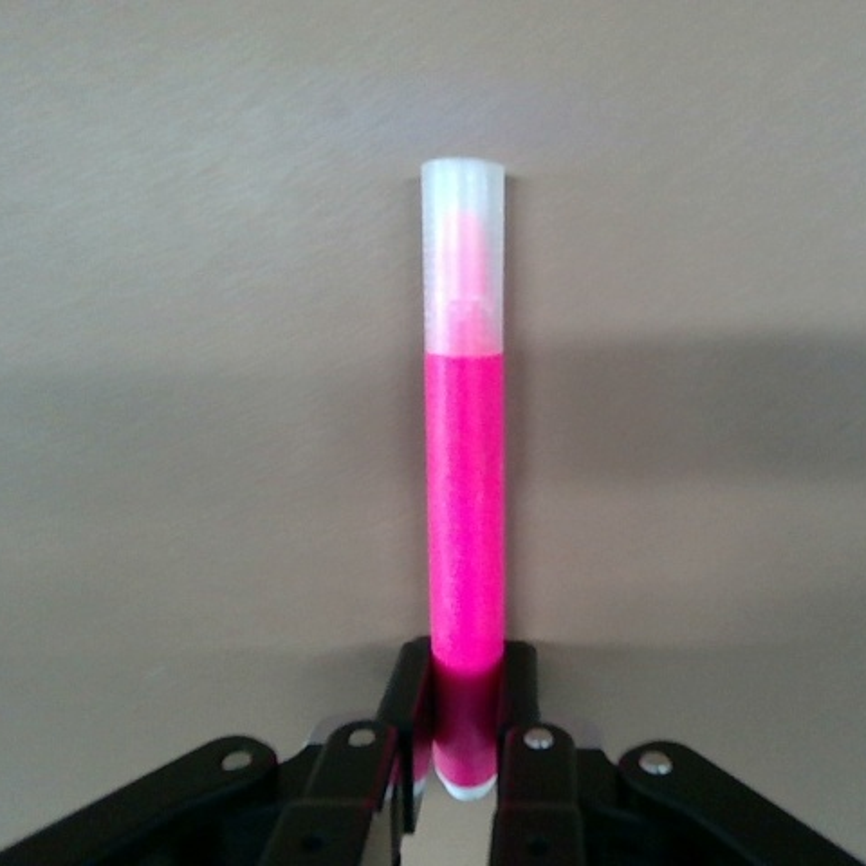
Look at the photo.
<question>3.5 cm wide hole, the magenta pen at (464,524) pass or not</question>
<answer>yes</answer>
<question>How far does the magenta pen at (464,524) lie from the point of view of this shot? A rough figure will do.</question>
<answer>13 cm</answer>
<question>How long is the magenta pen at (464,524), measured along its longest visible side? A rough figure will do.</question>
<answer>13 cm</answer>
